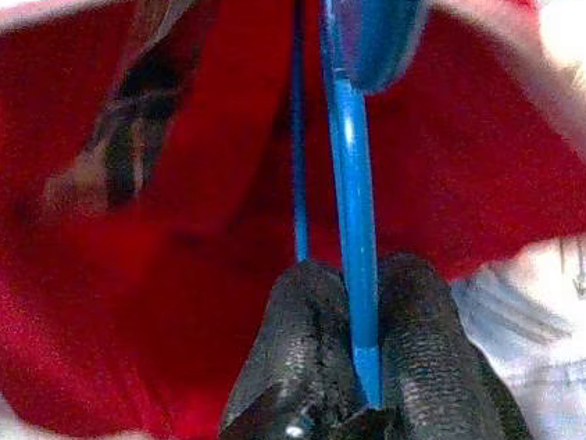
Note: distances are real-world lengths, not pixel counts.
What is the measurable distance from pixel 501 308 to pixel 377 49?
22.5 cm

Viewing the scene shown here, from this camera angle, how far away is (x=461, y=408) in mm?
61

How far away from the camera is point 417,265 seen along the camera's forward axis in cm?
8.8

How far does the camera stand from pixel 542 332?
0.778 ft

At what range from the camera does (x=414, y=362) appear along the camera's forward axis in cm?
6.8

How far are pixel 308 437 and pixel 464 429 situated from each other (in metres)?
0.02

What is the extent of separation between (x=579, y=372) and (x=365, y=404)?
6.12 inches

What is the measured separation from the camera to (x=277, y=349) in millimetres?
71

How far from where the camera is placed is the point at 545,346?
0.24m

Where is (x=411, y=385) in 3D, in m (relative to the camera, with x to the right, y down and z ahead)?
(0.014, 0.019, 0.065)

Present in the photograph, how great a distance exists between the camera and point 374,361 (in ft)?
0.24

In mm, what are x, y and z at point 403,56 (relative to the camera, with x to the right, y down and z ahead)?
(11, -17, 58)

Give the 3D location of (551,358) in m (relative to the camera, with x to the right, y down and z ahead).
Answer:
(0.105, 0.056, 0.224)

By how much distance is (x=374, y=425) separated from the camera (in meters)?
0.06

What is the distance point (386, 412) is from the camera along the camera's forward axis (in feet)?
0.21
